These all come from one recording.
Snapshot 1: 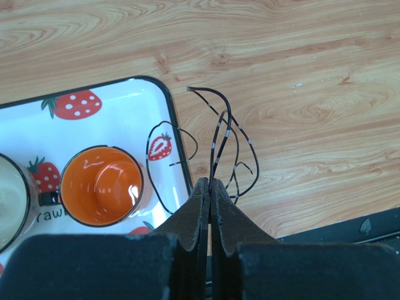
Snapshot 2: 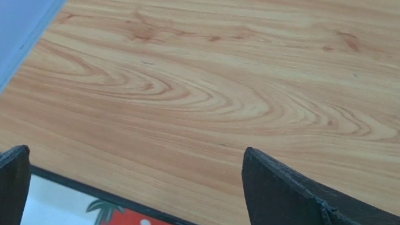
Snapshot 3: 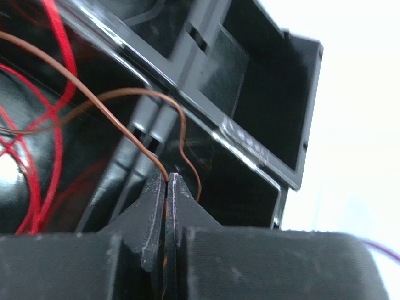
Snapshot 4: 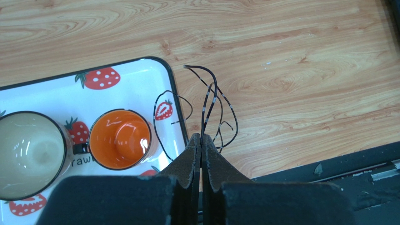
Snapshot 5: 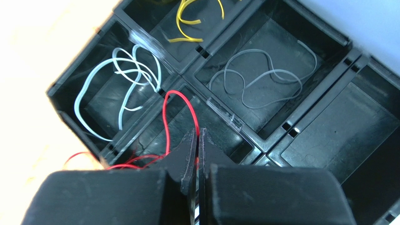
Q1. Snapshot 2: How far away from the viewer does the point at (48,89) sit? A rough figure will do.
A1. Approx. 13 inches.

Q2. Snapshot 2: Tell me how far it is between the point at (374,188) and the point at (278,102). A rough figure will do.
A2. Approx. 4 inches.

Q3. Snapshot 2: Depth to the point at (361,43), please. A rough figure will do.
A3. Approx. 14 inches.

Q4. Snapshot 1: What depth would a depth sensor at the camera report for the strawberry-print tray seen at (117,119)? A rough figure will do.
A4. Approx. 15 inches.

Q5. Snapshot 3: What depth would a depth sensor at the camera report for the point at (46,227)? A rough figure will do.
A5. Approx. 7 inches.

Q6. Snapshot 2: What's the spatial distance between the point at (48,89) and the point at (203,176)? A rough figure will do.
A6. Approx. 7 inches.

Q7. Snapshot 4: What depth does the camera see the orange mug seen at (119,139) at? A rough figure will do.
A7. Approx. 14 inches.

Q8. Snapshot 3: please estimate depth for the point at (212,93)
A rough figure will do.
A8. Approx. 11 inches.

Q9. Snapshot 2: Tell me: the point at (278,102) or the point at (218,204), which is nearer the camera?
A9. The point at (218,204).

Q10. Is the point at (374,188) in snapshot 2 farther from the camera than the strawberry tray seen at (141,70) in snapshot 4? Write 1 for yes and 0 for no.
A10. 0

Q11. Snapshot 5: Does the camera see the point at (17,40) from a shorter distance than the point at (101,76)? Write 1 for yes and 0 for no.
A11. 0

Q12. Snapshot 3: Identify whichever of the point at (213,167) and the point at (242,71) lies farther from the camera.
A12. The point at (242,71).

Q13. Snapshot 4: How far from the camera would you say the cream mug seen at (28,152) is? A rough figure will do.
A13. Approx. 13 inches.

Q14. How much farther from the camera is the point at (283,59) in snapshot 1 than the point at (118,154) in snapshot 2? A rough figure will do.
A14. 5 inches.

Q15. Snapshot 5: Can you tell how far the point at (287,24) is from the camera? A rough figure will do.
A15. Approx. 11 inches.

